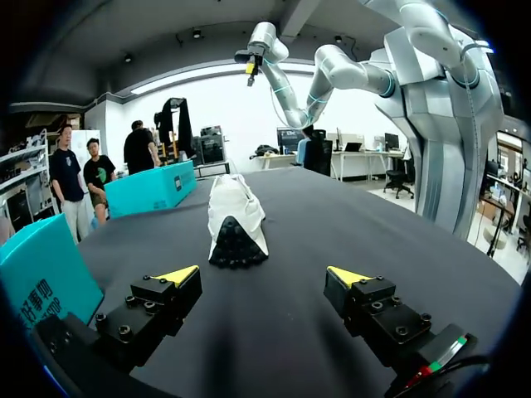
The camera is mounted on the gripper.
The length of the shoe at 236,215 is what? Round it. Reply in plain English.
Measured along its longest side, the shoe at 236,215 is about 5in.

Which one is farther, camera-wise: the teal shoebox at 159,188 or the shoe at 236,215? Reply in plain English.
Looking at the teal shoebox at 159,188 and the shoe at 236,215, the one further back is the teal shoebox.

